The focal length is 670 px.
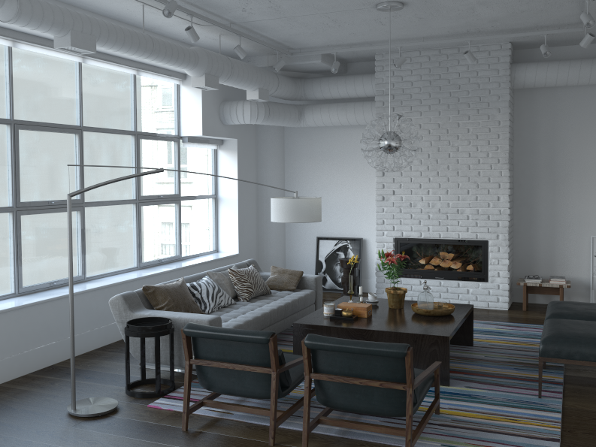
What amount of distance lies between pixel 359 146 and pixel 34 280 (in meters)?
14.7

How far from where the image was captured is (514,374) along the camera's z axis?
553 cm

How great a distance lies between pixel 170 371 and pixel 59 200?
86.2 inches

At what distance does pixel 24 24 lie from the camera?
4.65 metres

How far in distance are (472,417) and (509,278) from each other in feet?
12.8

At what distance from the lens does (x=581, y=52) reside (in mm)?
8184

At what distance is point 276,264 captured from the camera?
9.76m

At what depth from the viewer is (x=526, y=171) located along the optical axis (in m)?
8.52

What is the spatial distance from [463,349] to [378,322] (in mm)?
1127

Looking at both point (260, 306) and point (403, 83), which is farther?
point (403, 83)

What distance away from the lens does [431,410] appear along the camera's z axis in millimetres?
4368

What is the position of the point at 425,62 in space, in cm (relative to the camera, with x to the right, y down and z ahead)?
(160, -201, 832)

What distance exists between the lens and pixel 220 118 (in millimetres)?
8584

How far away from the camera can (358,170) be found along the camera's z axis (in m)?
9.36

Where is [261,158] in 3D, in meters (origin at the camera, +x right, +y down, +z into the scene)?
(-0.53, -0.95, 9.61)

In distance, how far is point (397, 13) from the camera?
6449mm

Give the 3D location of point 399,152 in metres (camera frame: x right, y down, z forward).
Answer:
(0.91, -0.63, 5.99)

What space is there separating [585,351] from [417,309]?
4.92 ft

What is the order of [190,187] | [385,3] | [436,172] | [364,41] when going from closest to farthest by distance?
[385,3] → [364,41] → [436,172] → [190,187]

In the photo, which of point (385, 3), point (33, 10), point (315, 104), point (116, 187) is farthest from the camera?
point (116, 187)

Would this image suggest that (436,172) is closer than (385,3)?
No

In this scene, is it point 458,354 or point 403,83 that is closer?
point 458,354

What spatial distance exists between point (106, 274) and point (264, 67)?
347 centimetres
